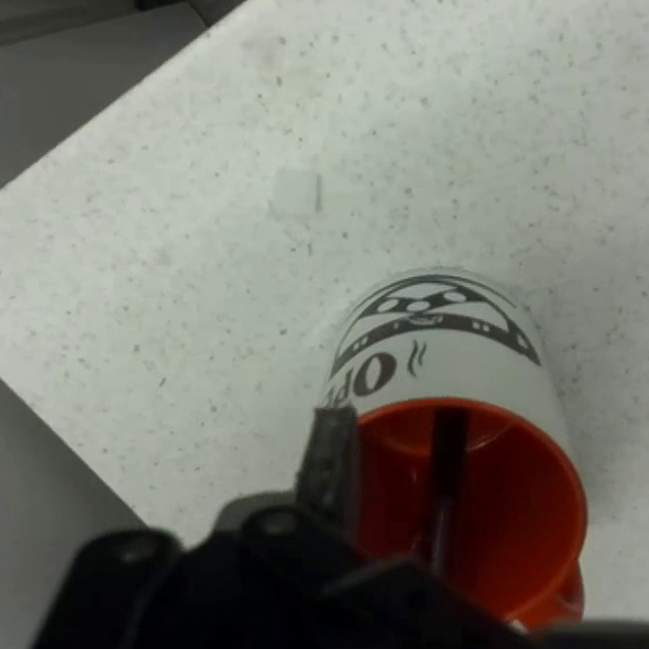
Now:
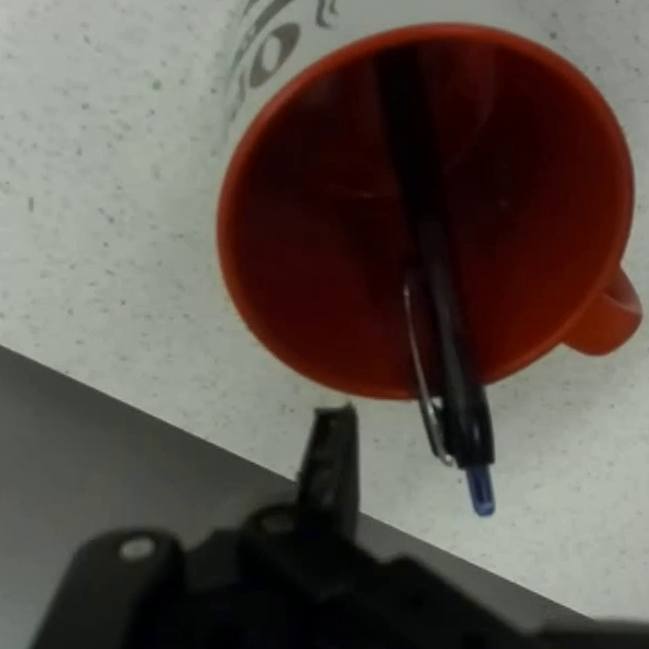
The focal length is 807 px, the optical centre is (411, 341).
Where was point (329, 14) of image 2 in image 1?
[417, 364]
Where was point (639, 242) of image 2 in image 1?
[608, 545]
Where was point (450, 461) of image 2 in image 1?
out of view
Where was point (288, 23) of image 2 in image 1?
[390, 354]
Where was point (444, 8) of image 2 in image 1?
[488, 388]
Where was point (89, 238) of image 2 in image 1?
[193, 416]
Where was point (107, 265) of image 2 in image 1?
[197, 439]
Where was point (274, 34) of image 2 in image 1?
[378, 356]
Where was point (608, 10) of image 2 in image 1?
[619, 375]
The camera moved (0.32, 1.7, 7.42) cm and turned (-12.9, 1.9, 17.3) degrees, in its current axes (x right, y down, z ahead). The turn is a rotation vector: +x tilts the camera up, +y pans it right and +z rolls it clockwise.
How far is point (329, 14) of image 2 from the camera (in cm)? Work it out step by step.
Same point in image 1: (417, 364)
Lens distortion: small
Corrected for the turn = (417, 364) rotated by (12.9, -1.9, -17.3) degrees = (369, 184)
Parallax in y = 184 - 14 = 170 px
Pixels from centre = 184 - 341 = -157 px
Depth = (focal length · move down - pixels from centre · move ahead) / parallax = (807 · 1.7 - (-157) · 7.42) / 170 = (1371.9 - (-1164.94)) / 170 = 2536.84 / 170 = 14.9 cm
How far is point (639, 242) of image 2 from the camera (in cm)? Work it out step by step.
Same point in image 1: (608, 545)
Lens distortion: small
Corrected for the turn = (608, 545) rotated by (12.9, -1.9, -17.3) degrees = (599, 300)
Parallax in y = 300 - 242 = 58 px
Pixels from centre = 300 - 341 = -41 px
Depth = (focal length · move down - pixels from centre · move ahead) / parallax = (807 · 1.7 - (-41) · 7.42) / 58 = (1371.9 - (-304.22)) / 58 = 1676.12 / 58 = 28.9 cm
